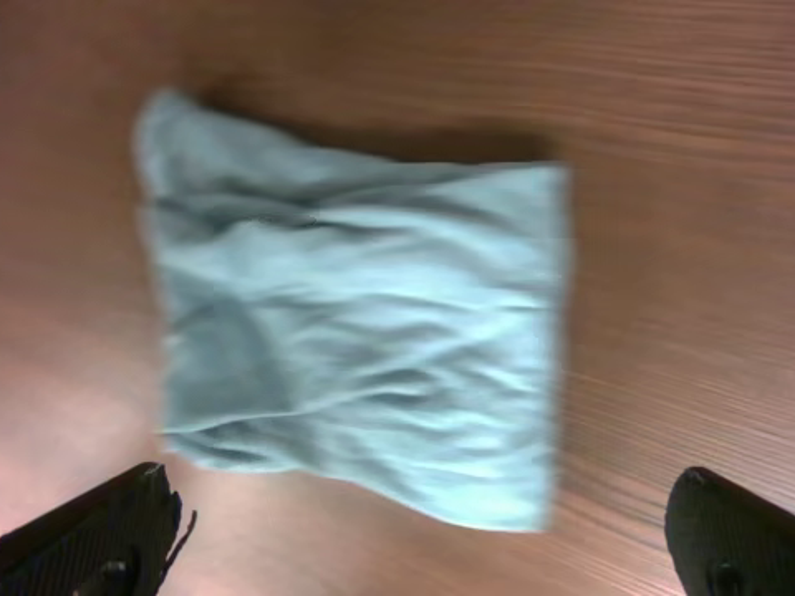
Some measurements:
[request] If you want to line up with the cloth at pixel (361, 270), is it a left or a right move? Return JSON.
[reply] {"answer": "left"}
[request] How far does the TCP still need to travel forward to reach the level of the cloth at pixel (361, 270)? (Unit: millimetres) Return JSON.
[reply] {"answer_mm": 150}
